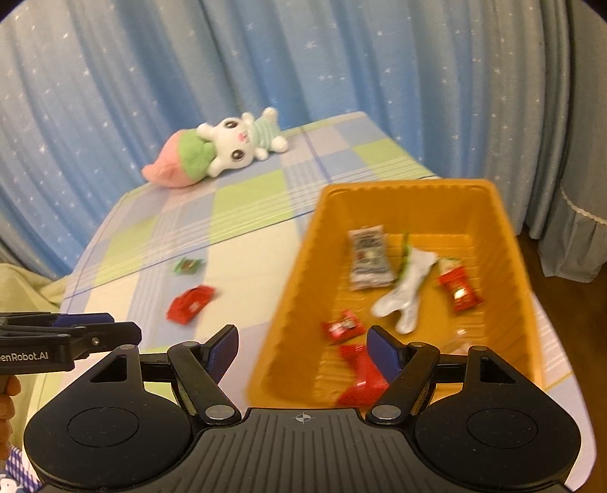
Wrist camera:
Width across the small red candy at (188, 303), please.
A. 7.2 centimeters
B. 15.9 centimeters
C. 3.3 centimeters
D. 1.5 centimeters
C.
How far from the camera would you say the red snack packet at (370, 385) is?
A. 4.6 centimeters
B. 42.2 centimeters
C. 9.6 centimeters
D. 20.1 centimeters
D.
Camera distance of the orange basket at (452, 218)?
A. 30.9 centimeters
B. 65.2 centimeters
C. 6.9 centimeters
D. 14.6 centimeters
A.
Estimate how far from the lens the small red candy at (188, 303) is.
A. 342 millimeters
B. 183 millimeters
A.
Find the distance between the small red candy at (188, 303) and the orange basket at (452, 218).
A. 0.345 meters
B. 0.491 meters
A.
